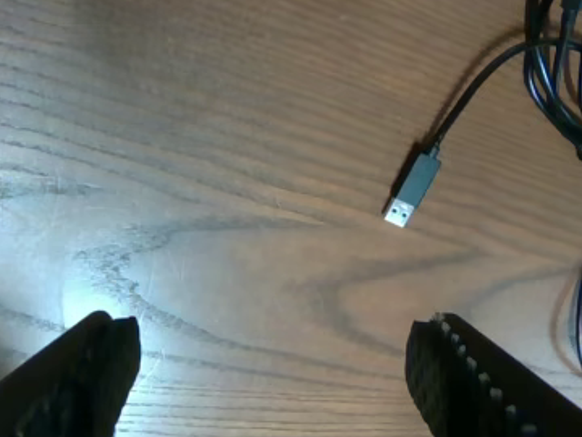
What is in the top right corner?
a coiled black cable
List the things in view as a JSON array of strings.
["black cable with a USB plug", "brown wood-grain surface", "two black gripper fingers", "partly visible dark curved object at the right edge"]
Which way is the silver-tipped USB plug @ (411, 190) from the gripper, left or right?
right
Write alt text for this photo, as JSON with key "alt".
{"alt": "A black USB cable on a brown wood-grain surface, with two dark gripper fingers at the bottom edge"}
